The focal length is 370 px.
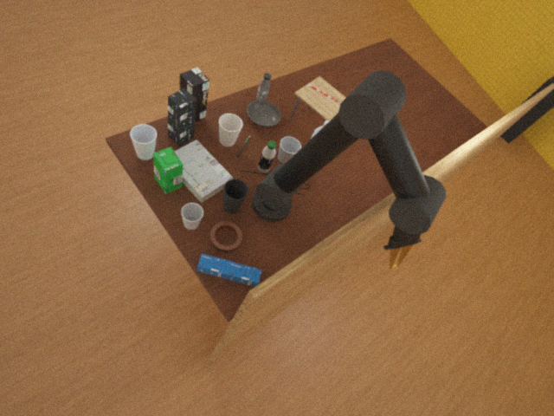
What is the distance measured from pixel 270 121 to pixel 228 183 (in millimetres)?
448

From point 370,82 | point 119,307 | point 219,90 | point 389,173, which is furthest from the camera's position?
point 219,90

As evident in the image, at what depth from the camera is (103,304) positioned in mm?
1815

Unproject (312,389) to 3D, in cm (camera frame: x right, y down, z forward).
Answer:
(18.2, 91.7, 185.9)

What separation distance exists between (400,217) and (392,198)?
115mm

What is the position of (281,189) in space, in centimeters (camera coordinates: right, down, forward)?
(1.5, -5.9, 117.5)

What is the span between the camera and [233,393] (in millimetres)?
1761

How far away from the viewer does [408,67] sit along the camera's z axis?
6.614 feet

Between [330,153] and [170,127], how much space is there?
2.170 feet

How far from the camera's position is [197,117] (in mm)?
1438

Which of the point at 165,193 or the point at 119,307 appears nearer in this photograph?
the point at 165,193

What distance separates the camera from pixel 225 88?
2.765 metres

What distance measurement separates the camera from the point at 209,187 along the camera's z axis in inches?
50.35

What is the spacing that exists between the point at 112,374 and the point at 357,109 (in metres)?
1.608

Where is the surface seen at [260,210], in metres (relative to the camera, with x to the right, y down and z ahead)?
(-0.056, 0.008, 1.286)

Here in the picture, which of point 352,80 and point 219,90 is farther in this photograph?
point 219,90

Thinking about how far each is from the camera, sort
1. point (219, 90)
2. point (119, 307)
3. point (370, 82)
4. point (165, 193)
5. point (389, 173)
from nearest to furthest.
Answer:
point (370, 82)
point (389, 173)
point (165, 193)
point (119, 307)
point (219, 90)

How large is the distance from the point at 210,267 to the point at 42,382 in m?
1.101

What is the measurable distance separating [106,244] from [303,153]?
1.408 m

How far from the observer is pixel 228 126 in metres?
1.431

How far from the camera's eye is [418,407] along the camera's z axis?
1943 mm

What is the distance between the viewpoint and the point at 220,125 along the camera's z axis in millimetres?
1344
